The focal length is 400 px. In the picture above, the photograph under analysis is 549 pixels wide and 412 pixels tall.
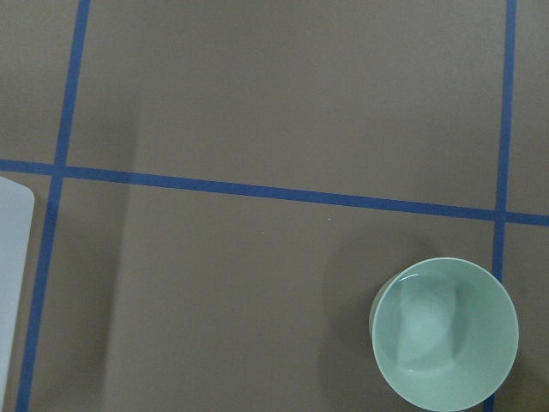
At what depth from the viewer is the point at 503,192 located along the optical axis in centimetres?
36.2

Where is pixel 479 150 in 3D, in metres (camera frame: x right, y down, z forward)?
(0.186, -0.053, 0.363)

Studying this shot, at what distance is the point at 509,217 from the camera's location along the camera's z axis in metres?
0.36

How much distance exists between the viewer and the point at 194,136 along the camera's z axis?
0.34 meters

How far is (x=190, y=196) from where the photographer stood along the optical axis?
340mm

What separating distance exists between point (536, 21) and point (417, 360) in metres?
0.33

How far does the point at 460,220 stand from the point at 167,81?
0.28 meters

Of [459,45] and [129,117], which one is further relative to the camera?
[459,45]

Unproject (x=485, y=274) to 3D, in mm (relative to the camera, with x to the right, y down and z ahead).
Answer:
(168, 53, 319)

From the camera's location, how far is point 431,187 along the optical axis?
0.36 meters

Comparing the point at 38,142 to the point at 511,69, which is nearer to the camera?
the point at 38,142

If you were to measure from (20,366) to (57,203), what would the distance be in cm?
13.5

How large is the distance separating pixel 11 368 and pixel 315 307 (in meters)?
0.25

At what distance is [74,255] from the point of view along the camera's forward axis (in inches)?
12.96

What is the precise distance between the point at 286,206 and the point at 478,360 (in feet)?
0.67

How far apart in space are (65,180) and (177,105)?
112 mm

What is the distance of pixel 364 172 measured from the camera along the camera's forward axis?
35.4 centimetres

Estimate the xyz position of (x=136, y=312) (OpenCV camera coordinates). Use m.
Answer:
(-0.115, 0.086, 0.331)

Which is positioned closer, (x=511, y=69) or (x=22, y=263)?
(x=22, y=263)

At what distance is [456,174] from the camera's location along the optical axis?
360 millimetres

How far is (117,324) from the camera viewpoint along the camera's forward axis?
1.080 feet
